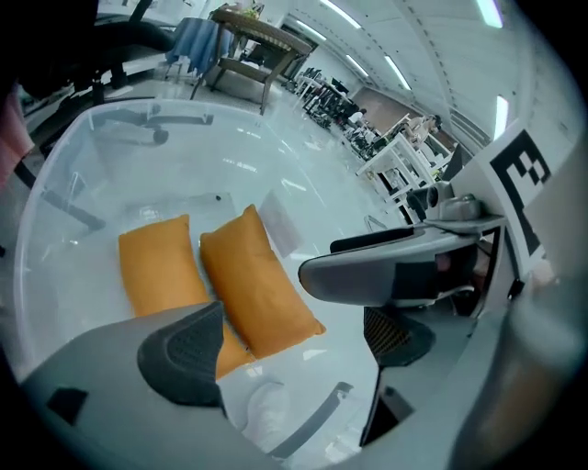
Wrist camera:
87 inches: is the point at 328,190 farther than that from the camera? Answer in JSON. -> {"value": false}
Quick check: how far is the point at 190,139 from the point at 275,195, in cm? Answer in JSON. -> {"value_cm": 27}
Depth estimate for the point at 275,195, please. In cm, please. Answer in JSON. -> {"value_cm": 32}
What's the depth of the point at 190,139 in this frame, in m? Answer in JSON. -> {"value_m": 0.26}
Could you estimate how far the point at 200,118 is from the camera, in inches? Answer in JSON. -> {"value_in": 9}
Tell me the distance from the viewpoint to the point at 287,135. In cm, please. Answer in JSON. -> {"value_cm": 109}
